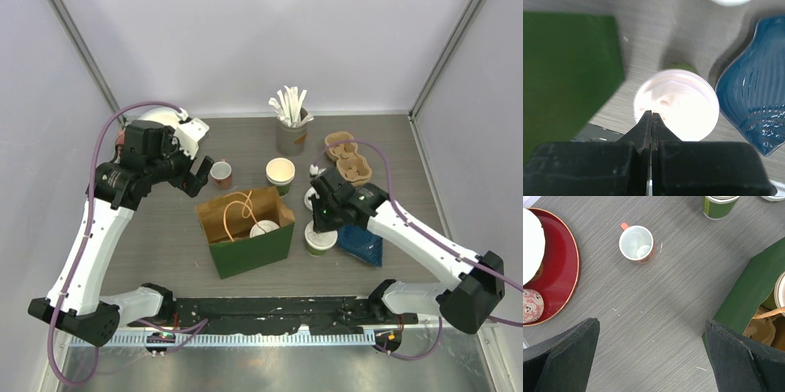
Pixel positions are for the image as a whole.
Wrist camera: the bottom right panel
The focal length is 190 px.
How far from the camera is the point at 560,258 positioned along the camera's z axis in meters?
0.501

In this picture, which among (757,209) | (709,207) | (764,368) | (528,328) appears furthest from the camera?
(528,328)

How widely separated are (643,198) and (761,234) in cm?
28.5

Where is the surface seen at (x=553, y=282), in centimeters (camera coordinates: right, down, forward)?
(-26.0, -2.9, 50.2)

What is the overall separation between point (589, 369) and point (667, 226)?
401mm

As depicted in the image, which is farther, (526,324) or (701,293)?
(526,324)

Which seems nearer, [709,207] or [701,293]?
[709,207]

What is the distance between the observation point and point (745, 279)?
0.348m

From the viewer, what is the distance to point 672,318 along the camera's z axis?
17.63 inches

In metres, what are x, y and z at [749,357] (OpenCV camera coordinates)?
(0.040, 0.027, 0.081)

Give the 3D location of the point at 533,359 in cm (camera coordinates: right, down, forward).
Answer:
(-4.4, 2.4, 7.1)

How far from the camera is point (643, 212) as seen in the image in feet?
1.551

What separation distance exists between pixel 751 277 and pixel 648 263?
23.1 cm

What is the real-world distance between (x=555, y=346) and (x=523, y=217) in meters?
0.531

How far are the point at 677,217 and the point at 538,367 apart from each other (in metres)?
0.449

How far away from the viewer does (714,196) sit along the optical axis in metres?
0.329

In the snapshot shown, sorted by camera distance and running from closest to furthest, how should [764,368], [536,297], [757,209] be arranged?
[764,368]
[757,209]
[536,297]

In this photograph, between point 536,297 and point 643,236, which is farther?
point 536,297

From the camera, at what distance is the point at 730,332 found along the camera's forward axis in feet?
0.359

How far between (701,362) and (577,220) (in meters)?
0.464

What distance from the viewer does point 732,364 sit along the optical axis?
9.8 cm

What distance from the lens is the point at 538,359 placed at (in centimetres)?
7.3

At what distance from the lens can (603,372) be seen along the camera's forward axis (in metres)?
0.469
